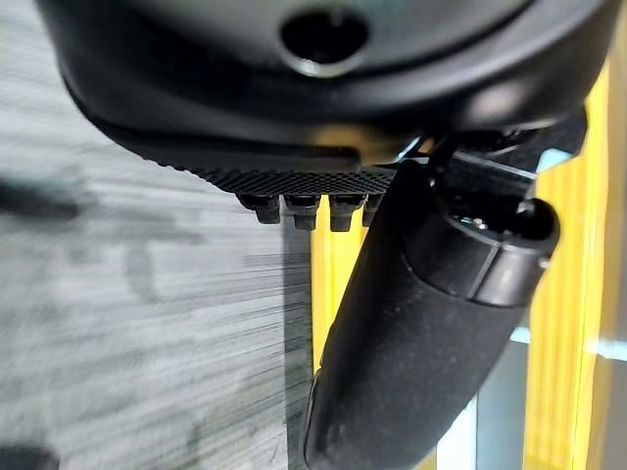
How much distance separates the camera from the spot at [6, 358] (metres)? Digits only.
0.443

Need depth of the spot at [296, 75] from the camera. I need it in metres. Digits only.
0.047

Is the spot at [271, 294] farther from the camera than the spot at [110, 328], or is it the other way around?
spot at [271, 294]

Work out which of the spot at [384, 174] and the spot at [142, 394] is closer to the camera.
spot at [384, 174]

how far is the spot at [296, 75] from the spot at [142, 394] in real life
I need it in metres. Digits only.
0.698

